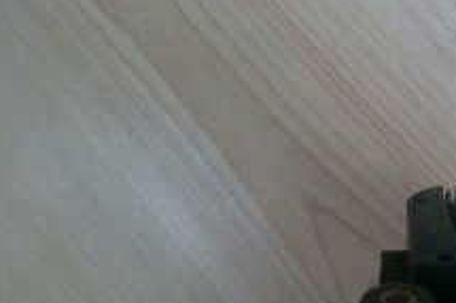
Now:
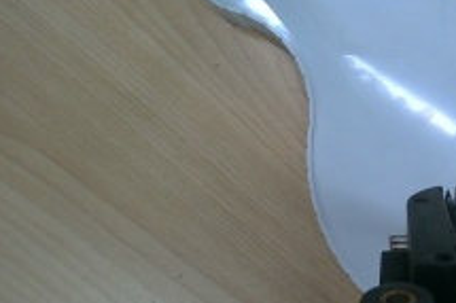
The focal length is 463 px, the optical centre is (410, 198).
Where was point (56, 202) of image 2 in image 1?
out of view
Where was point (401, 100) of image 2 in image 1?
out of view
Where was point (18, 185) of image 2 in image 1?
out of view
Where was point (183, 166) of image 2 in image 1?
out of view
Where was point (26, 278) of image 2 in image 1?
out of view
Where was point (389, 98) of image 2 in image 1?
out of view
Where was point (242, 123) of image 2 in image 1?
out of view
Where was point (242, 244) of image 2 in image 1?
out of view
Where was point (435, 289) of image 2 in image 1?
on the gripper
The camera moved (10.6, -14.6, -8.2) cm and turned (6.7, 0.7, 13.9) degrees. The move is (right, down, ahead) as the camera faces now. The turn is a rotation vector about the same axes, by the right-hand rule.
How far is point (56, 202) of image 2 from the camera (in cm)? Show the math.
Match in image 1: out of view, so can't triangulate
Depth ≈ 22.3 cm
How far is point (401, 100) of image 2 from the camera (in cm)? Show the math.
Match in image 1: out of view, so can't triangulate
Depth ≈ 20.1 cm
